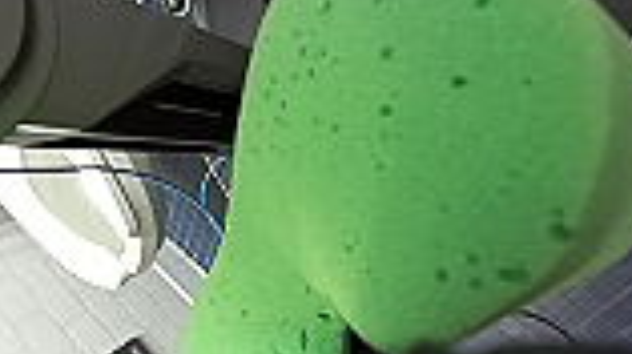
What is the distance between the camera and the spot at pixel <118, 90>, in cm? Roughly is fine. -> 19 centimeters
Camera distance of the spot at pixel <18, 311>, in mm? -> 1052 millimeters
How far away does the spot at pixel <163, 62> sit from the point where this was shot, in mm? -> 207 millimeters
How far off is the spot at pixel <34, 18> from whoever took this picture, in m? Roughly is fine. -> 0.13 meters
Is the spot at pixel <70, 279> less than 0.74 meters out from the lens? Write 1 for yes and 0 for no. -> 0
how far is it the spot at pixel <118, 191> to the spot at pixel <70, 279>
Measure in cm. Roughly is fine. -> 78 centimeters
